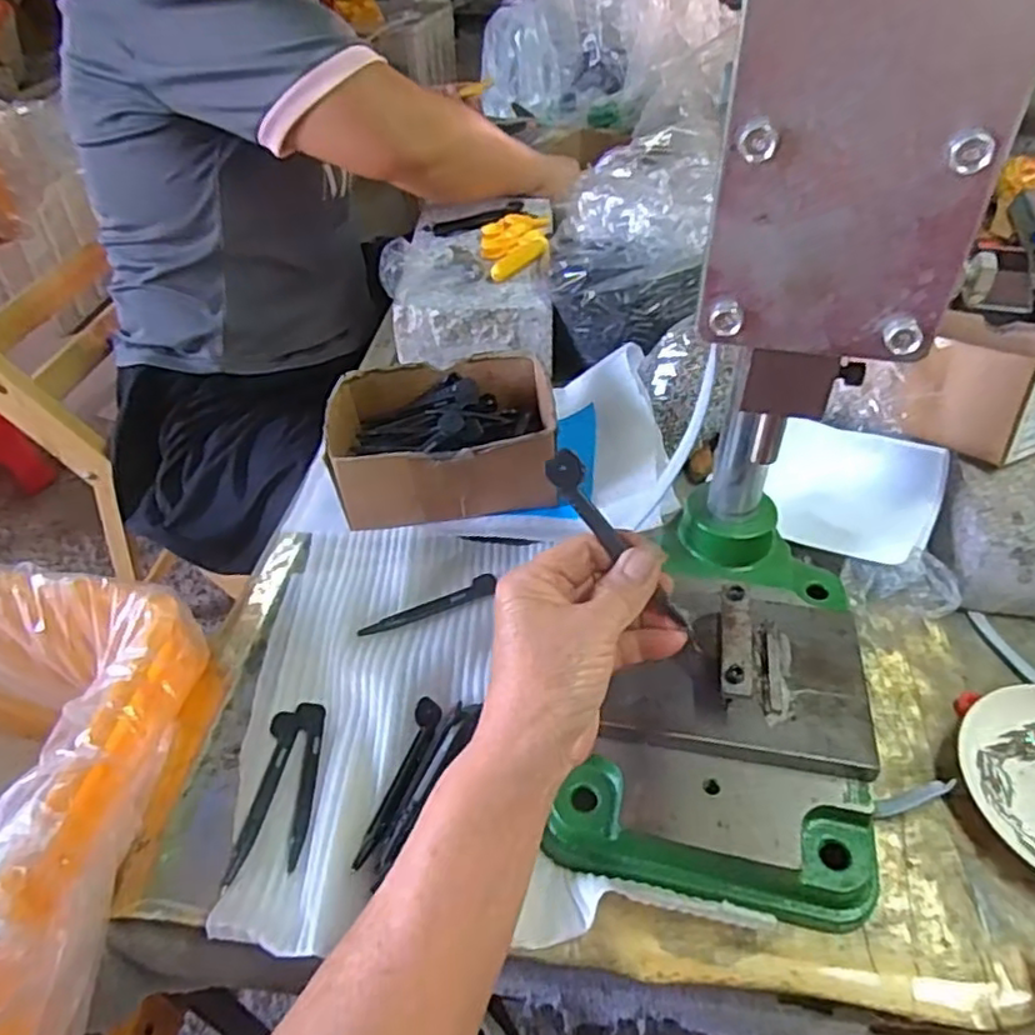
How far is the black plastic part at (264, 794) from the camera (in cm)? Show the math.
Edge pixels: (285, 711), (230, 884)
Real size: about 9.8 cm
Apparent size = sqrt((285 - 230)^2 + (884 - 711)^2) = 182 px
Focal length: about 740 px
Depth = focal length * real size / apparent size = 740 * 9.8 / 182 = 39.8 cm
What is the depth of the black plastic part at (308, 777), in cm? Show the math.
Edge pixels: (304, 702), (294, 870)
Real size: about 9.2 cm
Apparent size = sqrt((304 - 294)^2 + (870 - 702)^2) = 168 px
Depth = focal length * real size / apparent size = 740 * 9.2 / 168 = 40.5 cm
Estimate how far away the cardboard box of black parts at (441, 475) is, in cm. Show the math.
Edge pixels: (323, 442), (556, 442)
Real size: about 17.7 cm
Apparent size = 556 - 323 = 233 px
Depth = focal length * real size / apparent size = 740 * 17.7 / 233 = 56.2 cm
